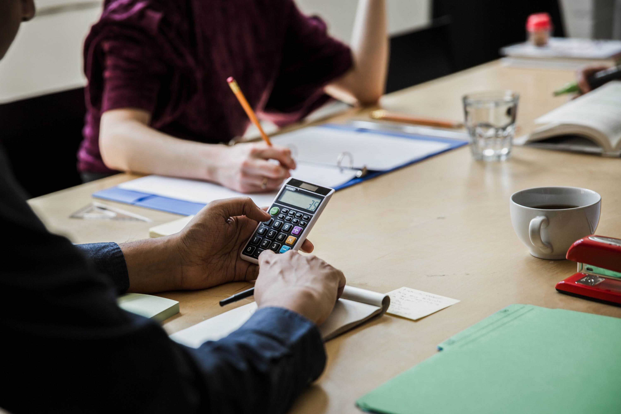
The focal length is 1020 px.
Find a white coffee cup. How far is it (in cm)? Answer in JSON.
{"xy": [554, 218], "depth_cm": 99.4}
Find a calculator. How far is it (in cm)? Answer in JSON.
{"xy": [289, 219], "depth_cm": 104.7}
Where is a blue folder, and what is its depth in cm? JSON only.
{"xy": [195, 207], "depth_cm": 125.2}
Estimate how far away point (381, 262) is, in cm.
104.9
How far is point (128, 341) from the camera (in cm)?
76.5
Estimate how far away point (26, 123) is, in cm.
155.9
